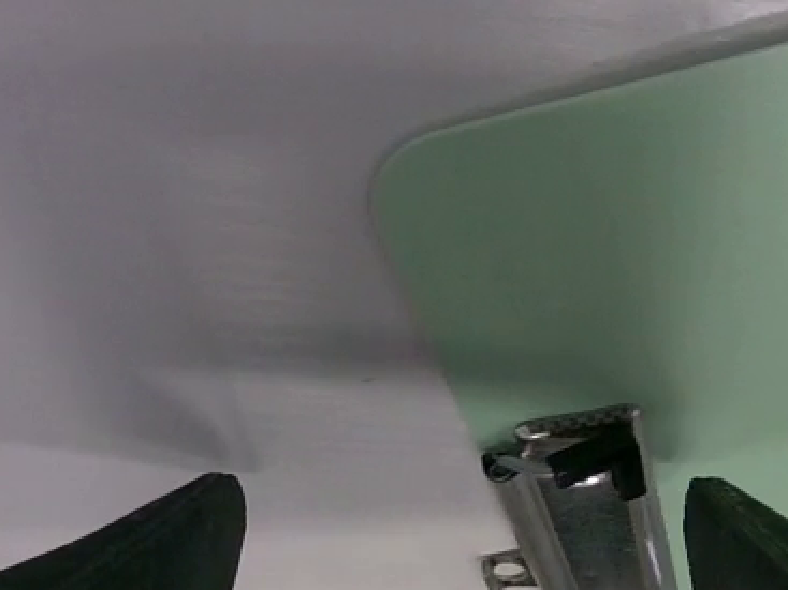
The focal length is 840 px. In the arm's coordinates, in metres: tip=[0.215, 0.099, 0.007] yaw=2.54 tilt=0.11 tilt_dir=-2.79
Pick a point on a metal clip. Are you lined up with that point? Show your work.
Metal clip: at (572, 477)
Going straight down, the gripper lands at: (460, 449)
Error right in the image ≈ 0.021 m
Error up in the image ≈ -0.002 m
Image right, in the arm's axes = (cos(yaw), sin(yaw)) = (cos(2.54), sin(2.54)) = (-0.824, 0.566)
Image up, in the arm's axes = (-sin(yaw), cos(yaw)) = (-0.566, -0.824)
Move = error right × image right + error up × image up = 0.021 × (-0.824, 0.566) + (-0.002) × (-0.566, -0.824) = (-0.016, 0.014) m
Target = tip + move = (0.215, 0.099) + (-0.016, 0.014) = (0.199, 0.113) m
Length of the move = √((-0.016)² + 0.014²) = 0.021 m
Lined up (within 0.02 m)? 0.021 ≥ 0.02, so no
